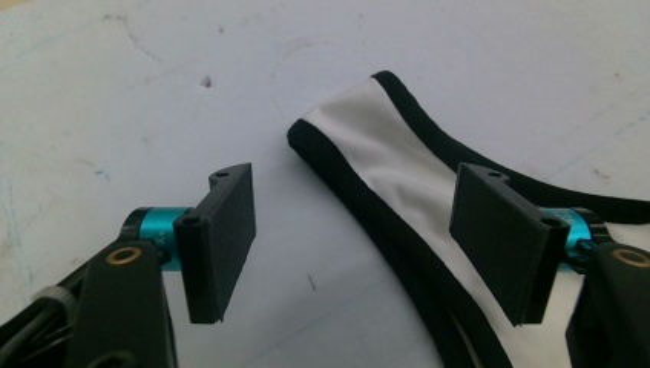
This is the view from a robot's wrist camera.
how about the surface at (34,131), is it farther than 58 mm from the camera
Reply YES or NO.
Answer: YES.
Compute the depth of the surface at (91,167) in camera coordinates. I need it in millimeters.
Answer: About 137 mm.
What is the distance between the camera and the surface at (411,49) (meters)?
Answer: About 0.16 m.
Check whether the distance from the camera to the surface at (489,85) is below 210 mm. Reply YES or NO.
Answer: YES.
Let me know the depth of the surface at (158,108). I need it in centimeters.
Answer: About 15 cm.
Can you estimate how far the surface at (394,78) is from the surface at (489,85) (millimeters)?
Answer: About 47 mm.
